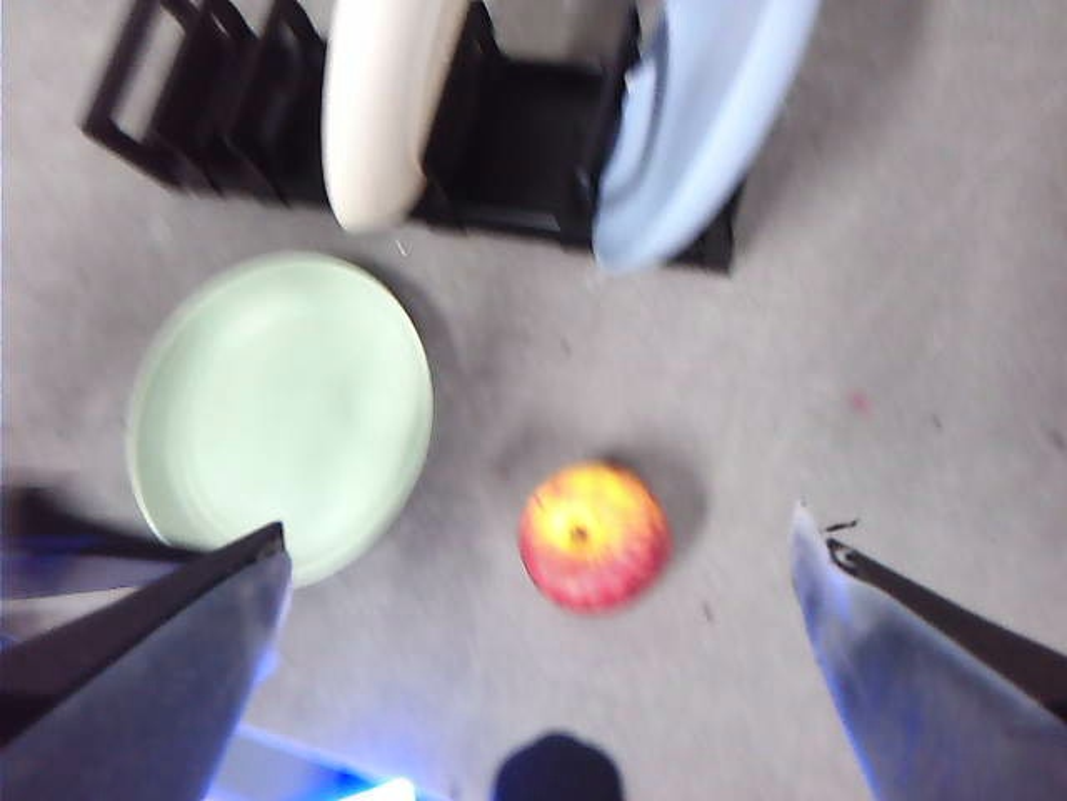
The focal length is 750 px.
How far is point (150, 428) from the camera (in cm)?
46.8
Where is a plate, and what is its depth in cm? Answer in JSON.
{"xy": [280, 409], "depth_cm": 47.0}
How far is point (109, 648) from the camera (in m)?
0.08
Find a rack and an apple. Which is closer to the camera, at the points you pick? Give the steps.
Rack: at (502, 151), depth ≈ 46.2 cm
Apple: at (596, 538), depth ≈ 34.4 cm
Comparison: 34.4 < 46.2
Answer: apple
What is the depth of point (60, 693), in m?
0.07
